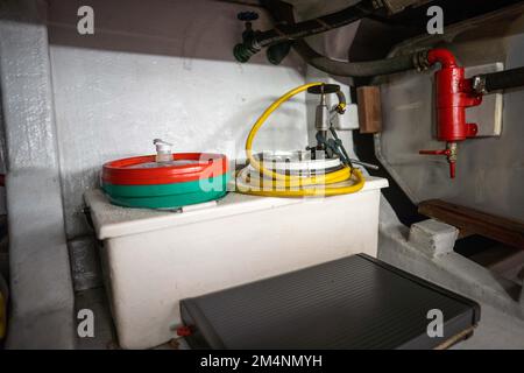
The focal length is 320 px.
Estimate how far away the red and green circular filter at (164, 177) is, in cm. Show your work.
Opposite edges: (101, 186), (227, 176)
Physical size ≈ 30.1 cm
Size in the image = sqrt((227 - 101)^2 + (186 - 176)^2) = 126 px
Distance = focal length * physical size / size in the image = 320 * 30.1 / 126 = 76.4 cm
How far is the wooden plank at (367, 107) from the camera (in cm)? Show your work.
Opposite edges: (368, 85), (371, 133)
Physical size ≈ 20.1 cm
Size in the image = sqrt((371 - 368)^2 + (133 - 85)^2) = 48 px
Distance = focal length * physical size / size in the image = 320 * 20.1 / 48 = 134.0 cm
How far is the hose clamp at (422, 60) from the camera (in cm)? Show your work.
Opposite edges: (419, 50), (423, 71)
Physical size ≈ 6.9 cm
Size in the image = sqrt((423 - 419)^2 + (71 - 50)^2) = 21 px
Distance = focal length * physical size / size in the image = 320 * 6.9 / 21 = 105.1 cm
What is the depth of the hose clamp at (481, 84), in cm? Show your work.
Opposite edges: (480, 75), (480, 93)
Physical size ≈ 5.3 cm
Size in the image = 93 - 75 = 18 px
Distance = focal length * physical size / size in the image = 320 * 5.3 / 18 = 94.2 cm
